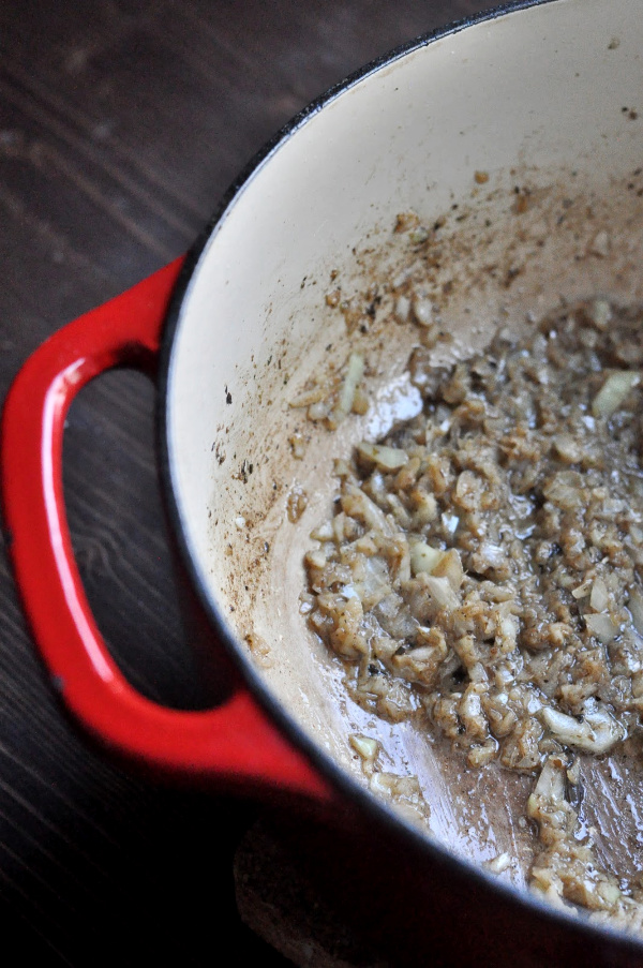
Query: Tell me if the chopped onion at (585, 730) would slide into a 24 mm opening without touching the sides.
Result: Yes.
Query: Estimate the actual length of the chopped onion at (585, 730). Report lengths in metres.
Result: I make the chopped onion at (585, 730) about 0.021 m.
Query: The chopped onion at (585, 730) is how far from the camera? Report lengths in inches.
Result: I'd estimate 13.6 in.
